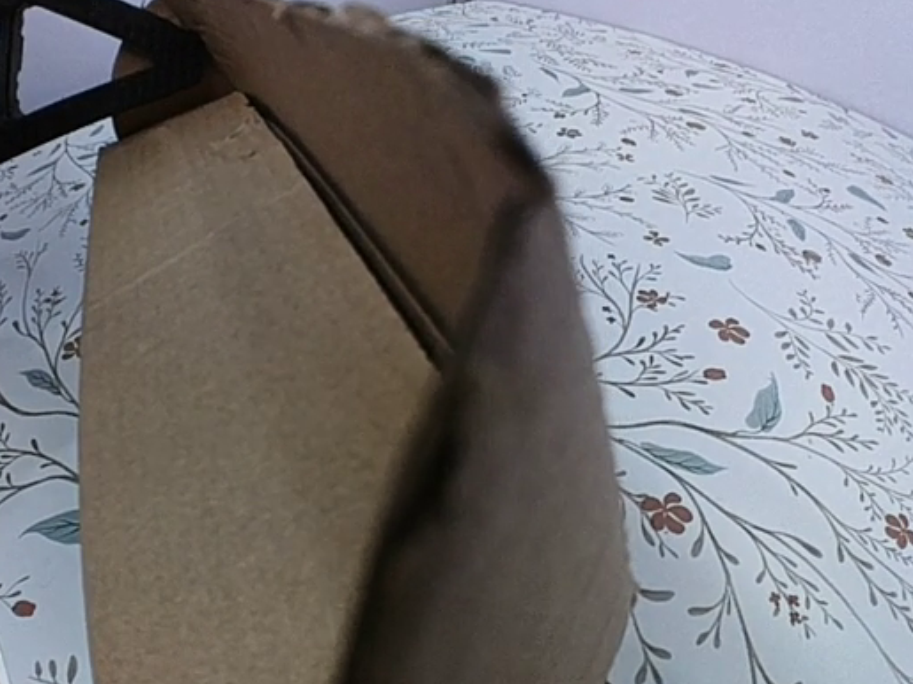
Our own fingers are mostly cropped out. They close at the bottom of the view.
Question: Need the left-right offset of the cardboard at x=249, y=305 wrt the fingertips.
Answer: Left by 1.9 centimeters.

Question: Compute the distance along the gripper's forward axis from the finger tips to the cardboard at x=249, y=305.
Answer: 1.6 centimeters.

